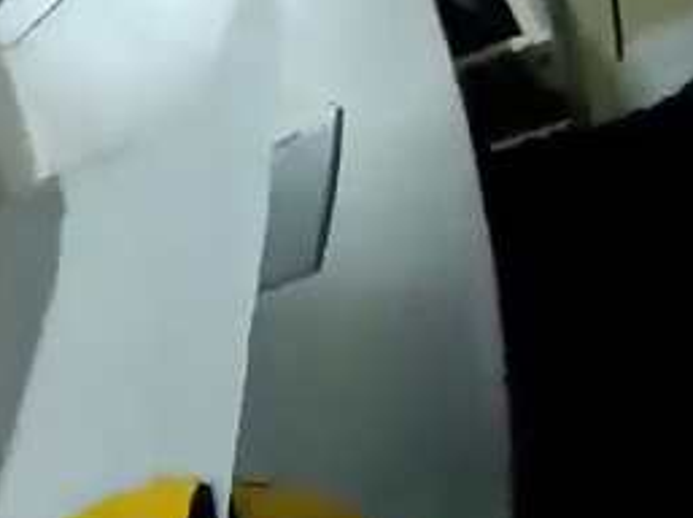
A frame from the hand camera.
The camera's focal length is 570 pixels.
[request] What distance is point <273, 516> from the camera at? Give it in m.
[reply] 0.095 m.
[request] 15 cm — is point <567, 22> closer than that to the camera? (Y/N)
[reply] N.
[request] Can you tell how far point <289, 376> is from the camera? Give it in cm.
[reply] 19.1 cm.
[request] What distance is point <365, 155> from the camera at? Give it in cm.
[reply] 24.3 cm.
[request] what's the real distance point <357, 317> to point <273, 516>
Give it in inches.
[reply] 4.1 in.
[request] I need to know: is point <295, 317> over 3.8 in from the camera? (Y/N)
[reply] Y.
